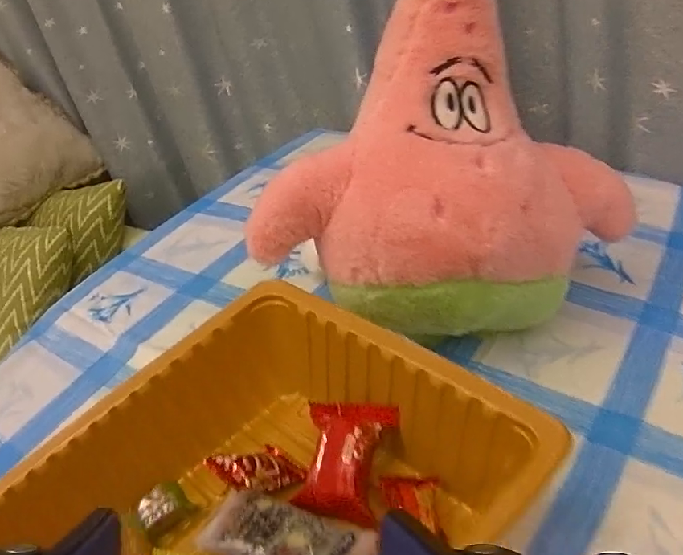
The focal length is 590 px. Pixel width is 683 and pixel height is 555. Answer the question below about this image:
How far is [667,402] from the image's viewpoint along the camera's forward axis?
319 mm

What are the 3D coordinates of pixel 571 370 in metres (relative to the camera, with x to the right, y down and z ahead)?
(0.145, 0.053, 0.355)

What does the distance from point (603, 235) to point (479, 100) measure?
12.2cm

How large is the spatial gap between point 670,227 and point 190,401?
416 millimetres

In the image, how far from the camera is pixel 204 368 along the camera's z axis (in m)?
0.342

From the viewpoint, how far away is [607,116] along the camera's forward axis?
22.99 inches

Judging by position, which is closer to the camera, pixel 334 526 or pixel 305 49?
pixel 334 526

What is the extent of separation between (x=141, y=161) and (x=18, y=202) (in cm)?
25.3

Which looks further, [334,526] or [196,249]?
[196,249]

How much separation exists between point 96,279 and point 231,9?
0.445m

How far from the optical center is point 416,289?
33.6cm

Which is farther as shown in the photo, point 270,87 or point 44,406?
point 270,87

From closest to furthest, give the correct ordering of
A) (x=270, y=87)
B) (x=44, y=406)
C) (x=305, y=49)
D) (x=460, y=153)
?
(x=460, y=153) < (x=44, y=406) < (x=305, y=49) < (x=270, y=87)

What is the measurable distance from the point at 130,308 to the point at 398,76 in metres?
0.309

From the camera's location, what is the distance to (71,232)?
96.5 cm

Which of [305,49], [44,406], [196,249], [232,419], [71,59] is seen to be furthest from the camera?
[71,59]

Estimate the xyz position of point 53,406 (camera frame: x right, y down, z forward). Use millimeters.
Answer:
(-221, 95, 418)

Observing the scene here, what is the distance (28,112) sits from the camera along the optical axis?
1.096 meters

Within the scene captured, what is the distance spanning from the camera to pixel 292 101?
0.825m

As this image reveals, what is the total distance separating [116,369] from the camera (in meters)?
0.438

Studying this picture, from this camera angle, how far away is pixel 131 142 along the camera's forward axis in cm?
111.1

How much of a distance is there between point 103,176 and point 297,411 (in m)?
0.986

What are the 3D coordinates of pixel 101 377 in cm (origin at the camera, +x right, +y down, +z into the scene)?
(-18.5, 7.5, 43.4)
